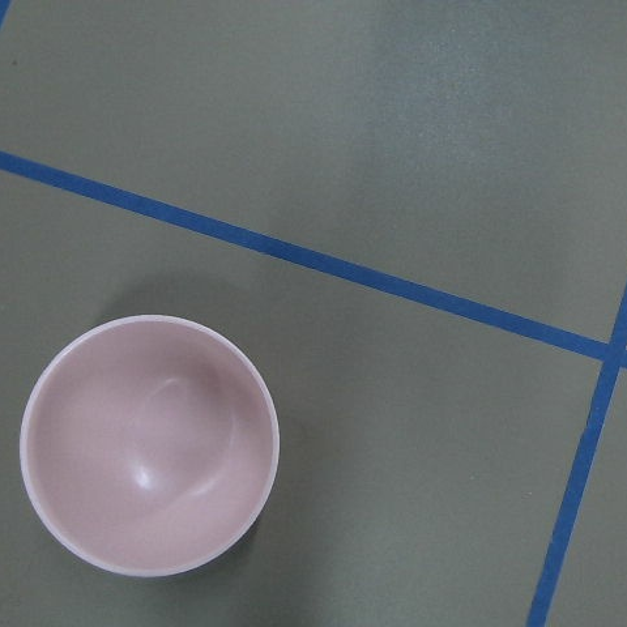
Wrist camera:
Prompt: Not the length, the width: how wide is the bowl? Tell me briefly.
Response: Around 120 mm across.

